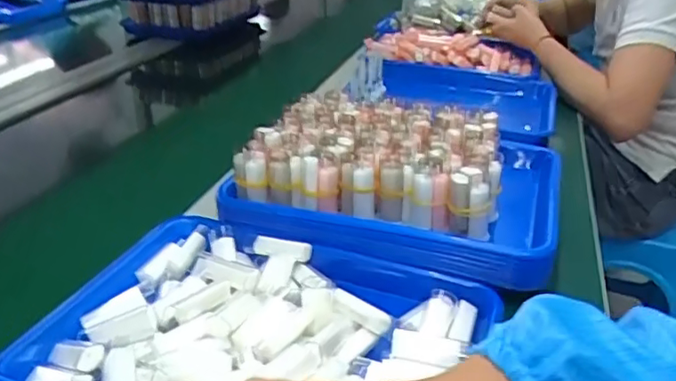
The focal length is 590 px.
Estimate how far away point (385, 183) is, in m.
0.581
